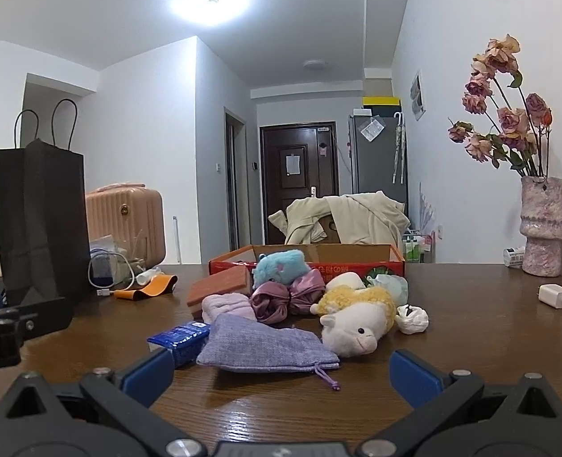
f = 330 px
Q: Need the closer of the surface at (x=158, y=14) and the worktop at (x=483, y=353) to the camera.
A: The worktop at (x=483, y=353)
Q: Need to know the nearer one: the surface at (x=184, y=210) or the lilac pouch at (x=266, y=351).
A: The lilac pouch at (x=266, y=351)
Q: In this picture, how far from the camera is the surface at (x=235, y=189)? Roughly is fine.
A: 4.4 meters
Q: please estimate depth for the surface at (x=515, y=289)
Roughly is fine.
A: 0.5 meters
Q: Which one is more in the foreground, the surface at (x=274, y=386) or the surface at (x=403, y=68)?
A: The surface at (x=274, y=386)
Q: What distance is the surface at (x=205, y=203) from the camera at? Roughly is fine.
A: 3.3 meters
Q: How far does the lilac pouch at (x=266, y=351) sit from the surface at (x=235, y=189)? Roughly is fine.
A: 4.2 meters
